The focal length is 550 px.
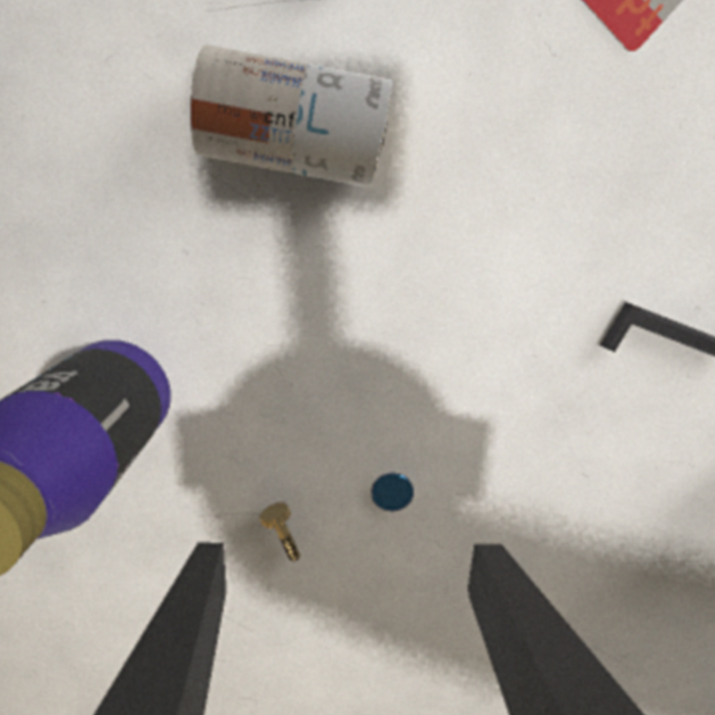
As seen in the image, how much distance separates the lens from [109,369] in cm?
19.7

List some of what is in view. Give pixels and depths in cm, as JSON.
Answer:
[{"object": "hex key", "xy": [664, 329], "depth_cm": 22.7}, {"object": "coin", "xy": [393, 492], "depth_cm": 24.9}, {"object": "bolt", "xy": [276, 519], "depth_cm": 23.8}, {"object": "battery", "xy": [288, 115], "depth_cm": 17.5}, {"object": "bottle", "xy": [40, 460], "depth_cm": 14.6}]

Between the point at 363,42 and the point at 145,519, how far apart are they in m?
0.220

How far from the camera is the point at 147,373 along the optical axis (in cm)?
21.6

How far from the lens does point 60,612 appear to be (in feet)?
0.874

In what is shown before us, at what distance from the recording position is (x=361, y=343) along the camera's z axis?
23.1cm

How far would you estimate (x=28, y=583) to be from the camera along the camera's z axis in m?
0.261

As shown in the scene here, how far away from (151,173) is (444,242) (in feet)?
0.378

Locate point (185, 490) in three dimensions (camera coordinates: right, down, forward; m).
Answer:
(-0.082, 0.063, 0.248)

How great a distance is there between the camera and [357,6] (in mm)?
198

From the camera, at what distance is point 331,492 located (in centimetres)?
25.1

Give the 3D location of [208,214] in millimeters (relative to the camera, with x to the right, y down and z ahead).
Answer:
(-58, -54, 214)

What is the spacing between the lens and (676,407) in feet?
0.800
